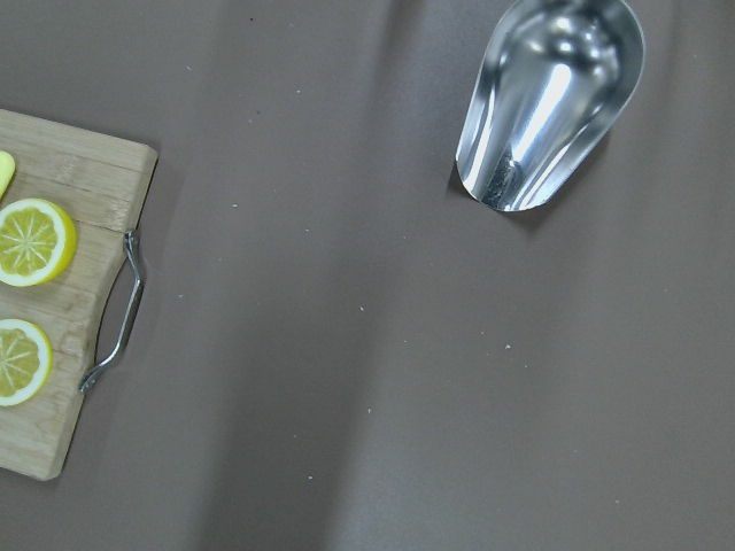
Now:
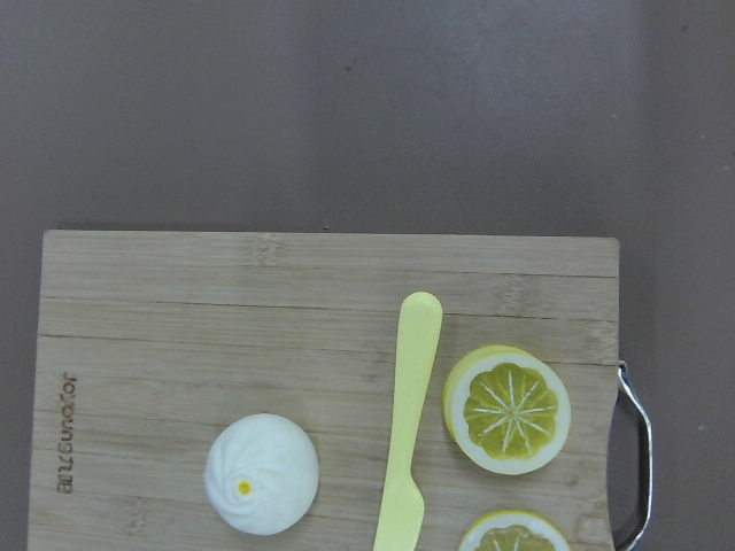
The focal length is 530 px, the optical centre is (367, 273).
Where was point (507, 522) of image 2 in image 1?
[12, 326]
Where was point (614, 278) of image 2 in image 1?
[137, 172]
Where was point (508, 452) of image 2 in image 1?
[15, 270]
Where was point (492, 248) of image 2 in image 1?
[64, 134]
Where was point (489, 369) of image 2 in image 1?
[21, 209]
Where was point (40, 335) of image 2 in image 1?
out of view
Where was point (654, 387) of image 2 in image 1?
[158, 261]
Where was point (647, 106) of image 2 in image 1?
[211, 65]
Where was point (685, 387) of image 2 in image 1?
[178, 265]
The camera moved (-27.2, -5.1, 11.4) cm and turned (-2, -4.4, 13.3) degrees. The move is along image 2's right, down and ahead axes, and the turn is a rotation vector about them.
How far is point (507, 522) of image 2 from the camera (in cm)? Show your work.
Match in image 1: (12, 326)
Lens distortion: small
With the camera's turn undone = (12, 326) rotated by (2, 4.4, -13.3) degrees = (88, 377)
Disparity in x = 88 - 507 = -419 px
Pixels from centre = 88 - 367 = -279 px
Depth = (focal length * move right - pixels from centre * move ahead) / disparity = (530 * (-27.2) - (-279) * 11.4) / (-419) = (-14416 - (-3180.6)) / (-419) = -11235.4 / (-419) = 26.8 cm
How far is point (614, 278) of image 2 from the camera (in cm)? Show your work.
Match in image 1: (137, 172)
Lens distortion: small
With the camera's turn undone = (137, 172) rotated by (2, 4.4, -13.3) degrees = (164, 206)
Disparity in x = 164 - 614 = -450 px
Pixels from centre = 164 - 367 = -203 px
Depth = (focal length * move right - pixels from centre * move ahead) / disparity = (530 * (-27.2) - (-203) * 11.4) / (-450) = (-14416 - (-2314.2)) / (-450) = -12101.8 / (-450) = 26.9 cm
